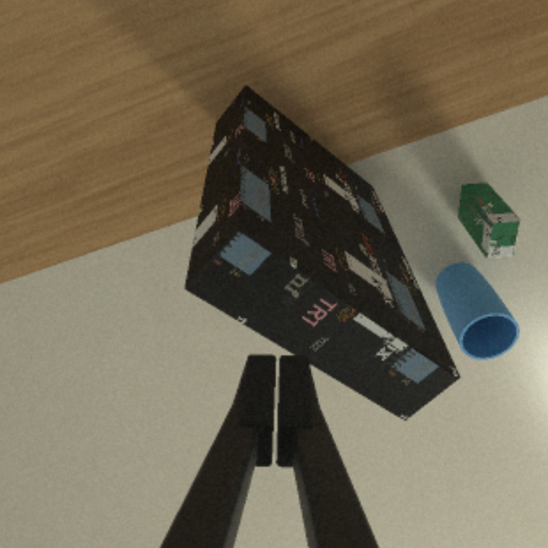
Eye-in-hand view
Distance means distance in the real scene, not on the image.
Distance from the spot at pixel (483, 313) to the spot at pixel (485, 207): 6 centimetres
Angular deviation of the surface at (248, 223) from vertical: 1°
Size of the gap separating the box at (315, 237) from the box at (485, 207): 6 centimetres
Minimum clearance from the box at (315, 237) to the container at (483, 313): 8 centimetres
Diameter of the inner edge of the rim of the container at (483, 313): 3 centimetres
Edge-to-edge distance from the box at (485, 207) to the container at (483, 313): 3 centimetres
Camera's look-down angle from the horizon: 56°
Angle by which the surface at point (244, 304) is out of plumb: 90°
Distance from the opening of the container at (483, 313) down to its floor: 6 centimetres
